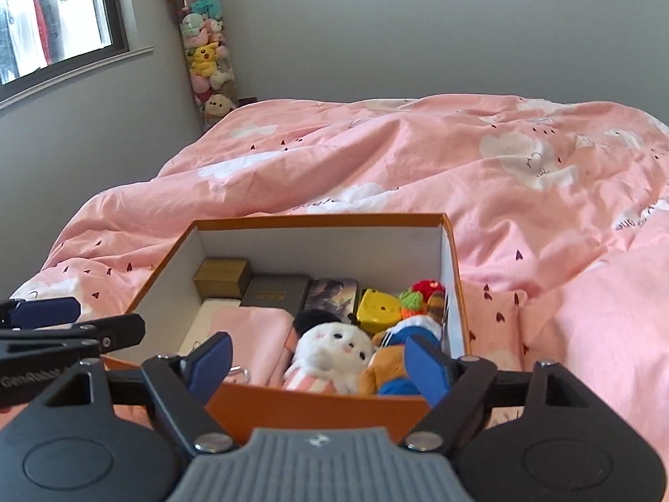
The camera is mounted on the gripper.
Operator: What's the depth to the small brown box at (220,278)? Use a full sentence.
Robot: Looking through the camera, the small brown box at (220,278) is about 40.9 cm away.
Operator: What's the depth of the big orange box at (387,252) in this frame? Use a full sentence.
Robot: The z-distance from the camera to the big orange box at (387,252) is 39.4 cm.
Operator: Any idea how wide the small brown box at (220,278) is? Use a full sentence.
Robot: The physical width of the small brown box at (220,278) comes out to 4.9 cm.
Operator: Along whichever side is longest, how long is the small brown box at (220,278)? Use a full sentence.
Robot: Measured along its longest side, the small brown box at (220,278) is about 6.9 cm.
